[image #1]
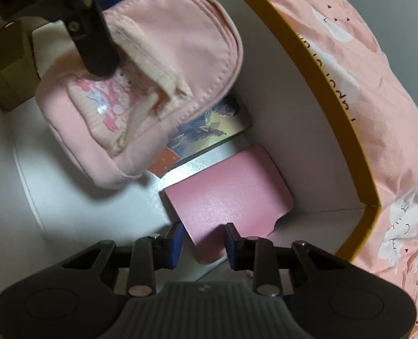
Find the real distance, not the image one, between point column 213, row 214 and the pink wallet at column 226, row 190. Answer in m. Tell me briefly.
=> Roughly 0.023m.
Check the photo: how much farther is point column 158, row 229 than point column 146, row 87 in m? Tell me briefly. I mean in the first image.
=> 0.076m behind.
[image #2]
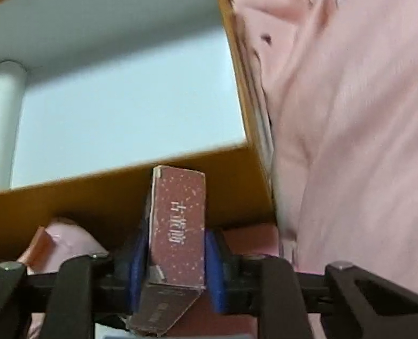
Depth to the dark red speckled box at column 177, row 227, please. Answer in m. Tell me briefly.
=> 0.136m, roughly.
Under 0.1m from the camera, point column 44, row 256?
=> No
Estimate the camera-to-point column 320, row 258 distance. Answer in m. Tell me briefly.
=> 0.197m from the camera.
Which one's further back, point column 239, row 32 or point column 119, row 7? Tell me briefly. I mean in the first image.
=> Point column 239, row 32, by depth.
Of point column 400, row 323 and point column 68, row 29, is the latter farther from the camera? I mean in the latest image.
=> Yes
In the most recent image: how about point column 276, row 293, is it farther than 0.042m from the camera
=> Yes
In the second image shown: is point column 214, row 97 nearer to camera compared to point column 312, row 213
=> No
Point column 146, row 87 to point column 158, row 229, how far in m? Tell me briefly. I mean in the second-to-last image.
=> Best guess: 0.117m.
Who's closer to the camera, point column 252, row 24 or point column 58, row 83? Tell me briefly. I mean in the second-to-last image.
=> Point column 58, row 83, it seems.
